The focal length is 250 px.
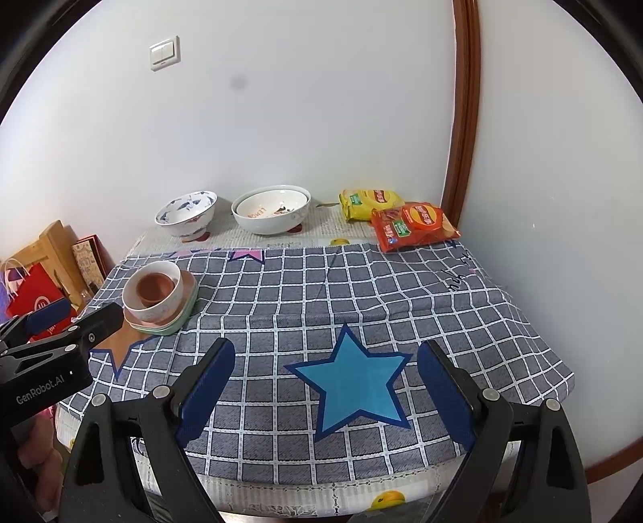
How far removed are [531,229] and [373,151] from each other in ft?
1.505

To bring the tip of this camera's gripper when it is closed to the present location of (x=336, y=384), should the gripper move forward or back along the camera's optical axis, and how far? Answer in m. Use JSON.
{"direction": "forward", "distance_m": 0.172}

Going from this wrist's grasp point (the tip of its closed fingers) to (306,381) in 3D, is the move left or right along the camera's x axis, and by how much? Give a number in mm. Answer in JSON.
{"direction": "left", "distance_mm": 28}

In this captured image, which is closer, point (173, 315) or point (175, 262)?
point (173, 315)

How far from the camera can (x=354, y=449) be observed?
0.767ft

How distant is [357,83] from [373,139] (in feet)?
0.549

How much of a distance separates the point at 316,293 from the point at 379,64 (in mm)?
592

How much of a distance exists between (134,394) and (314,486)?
29.1 cm

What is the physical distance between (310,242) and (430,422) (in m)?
0.414

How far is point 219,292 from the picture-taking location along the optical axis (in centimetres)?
43.1

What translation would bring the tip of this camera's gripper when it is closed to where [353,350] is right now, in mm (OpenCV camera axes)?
(37, 71, 212)

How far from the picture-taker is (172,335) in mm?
350

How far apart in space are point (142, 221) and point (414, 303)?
2.730ft

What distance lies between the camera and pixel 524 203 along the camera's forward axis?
1.364 feet

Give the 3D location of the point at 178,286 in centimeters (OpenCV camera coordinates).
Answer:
(-24.2, 1.9, 35.3)

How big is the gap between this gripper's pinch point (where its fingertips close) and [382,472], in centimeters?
21.1

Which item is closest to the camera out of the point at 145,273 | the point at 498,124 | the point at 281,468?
the point at 281,468

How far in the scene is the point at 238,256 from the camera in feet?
1.641

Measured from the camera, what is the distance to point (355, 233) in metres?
0.572

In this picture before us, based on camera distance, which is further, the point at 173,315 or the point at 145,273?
the point at 145,273

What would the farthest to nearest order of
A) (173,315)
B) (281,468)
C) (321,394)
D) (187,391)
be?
(173,315) > (321,394) > (281,468) > (187,391)

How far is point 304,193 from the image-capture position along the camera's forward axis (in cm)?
60.5

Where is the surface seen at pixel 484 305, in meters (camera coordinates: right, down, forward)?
(0.289, 0.056, 0.385)

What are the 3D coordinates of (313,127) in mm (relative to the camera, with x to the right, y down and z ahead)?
(-34, -381, 564)

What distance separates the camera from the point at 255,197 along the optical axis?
0.624 meters

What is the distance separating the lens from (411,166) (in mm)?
652

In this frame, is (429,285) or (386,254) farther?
(386,254)
